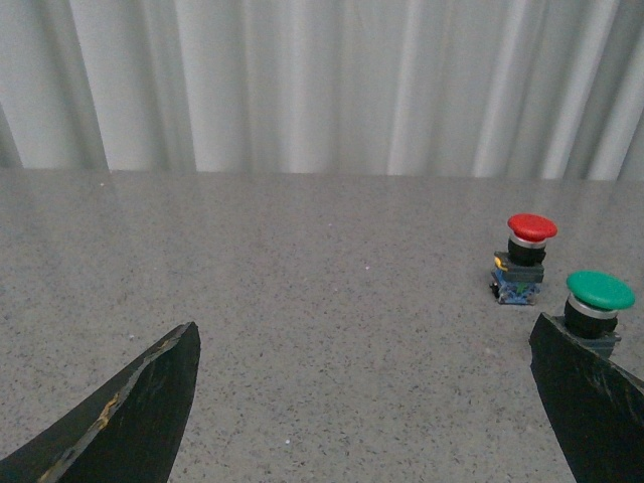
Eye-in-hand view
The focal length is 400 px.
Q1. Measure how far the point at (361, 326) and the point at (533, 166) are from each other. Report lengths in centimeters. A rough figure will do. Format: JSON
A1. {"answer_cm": 51}

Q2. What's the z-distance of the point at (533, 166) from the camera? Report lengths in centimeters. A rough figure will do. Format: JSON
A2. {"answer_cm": 67}

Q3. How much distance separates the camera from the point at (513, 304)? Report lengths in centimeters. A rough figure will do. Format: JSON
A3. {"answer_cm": 36}

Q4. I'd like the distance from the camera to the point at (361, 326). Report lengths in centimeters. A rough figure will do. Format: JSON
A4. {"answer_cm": 34}

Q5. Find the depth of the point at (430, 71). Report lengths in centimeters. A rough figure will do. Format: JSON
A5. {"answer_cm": 60}

